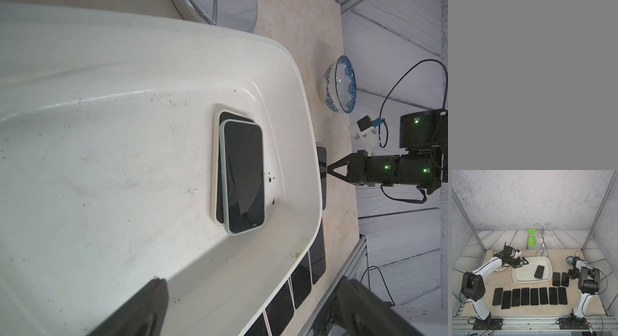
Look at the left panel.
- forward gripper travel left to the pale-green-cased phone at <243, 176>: 17.9 centimetres
